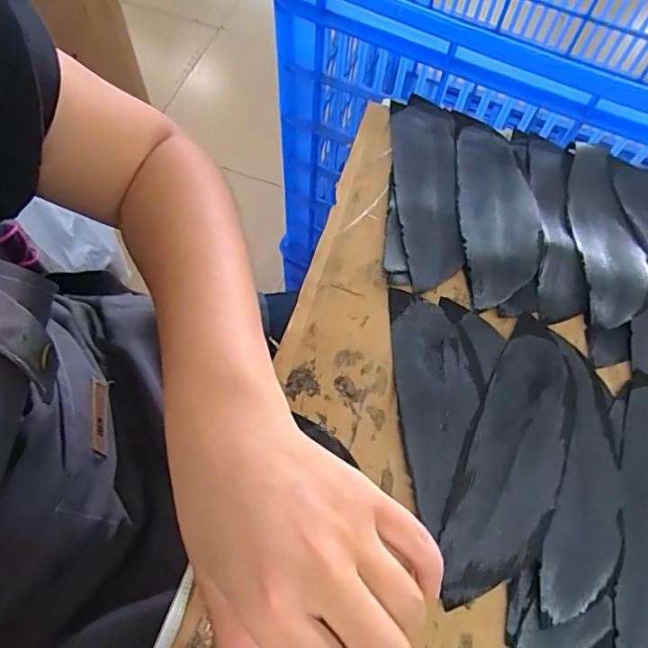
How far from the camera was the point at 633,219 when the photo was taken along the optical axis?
0.332 metres

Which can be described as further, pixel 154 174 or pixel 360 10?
pixel 360 10

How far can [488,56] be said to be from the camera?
37.7cm

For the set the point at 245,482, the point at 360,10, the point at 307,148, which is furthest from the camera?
the point at 307,148

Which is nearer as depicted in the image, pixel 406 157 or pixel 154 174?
pixel 154 174

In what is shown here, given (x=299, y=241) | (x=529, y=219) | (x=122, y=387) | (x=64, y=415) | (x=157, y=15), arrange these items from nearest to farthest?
(x=529, y=219) → (x=64, y=415) → (x=122, y=387) → (x=299, y=241) → (x=157, y=15)

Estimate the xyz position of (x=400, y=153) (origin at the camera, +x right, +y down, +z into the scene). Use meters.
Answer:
(0.053, -0.118, 0.352)

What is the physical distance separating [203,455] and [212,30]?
172.3cm

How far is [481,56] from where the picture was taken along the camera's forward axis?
38.0 centimetres

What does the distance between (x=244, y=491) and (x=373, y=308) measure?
14.5cm

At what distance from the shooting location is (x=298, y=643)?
174 millimetres

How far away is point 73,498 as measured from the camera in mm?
347

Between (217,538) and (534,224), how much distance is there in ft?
0.848

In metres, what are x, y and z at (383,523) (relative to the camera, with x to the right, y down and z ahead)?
(0.024, 0.078, 0.200)

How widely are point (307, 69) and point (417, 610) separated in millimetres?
448

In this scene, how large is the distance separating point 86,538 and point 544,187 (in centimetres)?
39.6

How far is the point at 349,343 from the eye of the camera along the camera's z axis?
29.2cm

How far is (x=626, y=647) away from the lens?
0.750 ft

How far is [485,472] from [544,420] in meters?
0.044

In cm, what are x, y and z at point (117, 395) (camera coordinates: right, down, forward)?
(-18.0, 6.2, 44.4)

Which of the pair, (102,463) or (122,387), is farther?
(122,387)

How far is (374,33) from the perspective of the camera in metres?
0.407

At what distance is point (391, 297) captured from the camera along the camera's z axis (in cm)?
30.6
